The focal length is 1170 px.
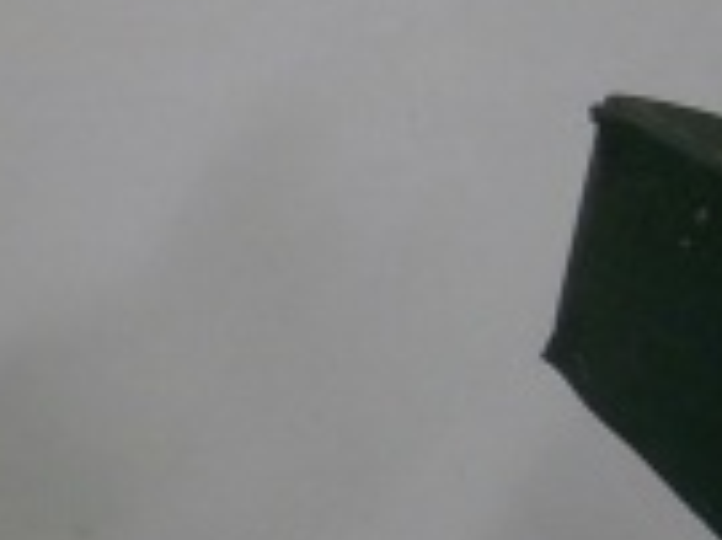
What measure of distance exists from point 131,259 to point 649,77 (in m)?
0.087

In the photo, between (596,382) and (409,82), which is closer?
(596,382)

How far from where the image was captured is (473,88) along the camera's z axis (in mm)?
182

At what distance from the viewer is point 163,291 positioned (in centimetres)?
15.2

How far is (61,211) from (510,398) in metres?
0.064

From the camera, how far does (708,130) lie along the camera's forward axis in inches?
4.00

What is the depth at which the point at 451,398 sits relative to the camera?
159 millimetres

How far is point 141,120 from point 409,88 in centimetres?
4.1

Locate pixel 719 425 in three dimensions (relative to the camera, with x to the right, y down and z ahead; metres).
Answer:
(0.026, 0.012, 0.096)

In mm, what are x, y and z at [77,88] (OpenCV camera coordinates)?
(-40, -26, 161)

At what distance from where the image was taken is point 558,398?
163 millimetres

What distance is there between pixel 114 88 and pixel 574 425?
0.077 m

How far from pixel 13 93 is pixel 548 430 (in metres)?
0.085

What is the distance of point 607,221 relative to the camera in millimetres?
106

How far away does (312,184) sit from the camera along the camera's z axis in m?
0.166

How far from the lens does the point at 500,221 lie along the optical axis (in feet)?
0.567

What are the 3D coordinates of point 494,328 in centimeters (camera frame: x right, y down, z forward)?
(1.7, 0.8, 16.5)

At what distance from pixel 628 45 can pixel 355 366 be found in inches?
2.86

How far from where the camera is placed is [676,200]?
0.098 meters
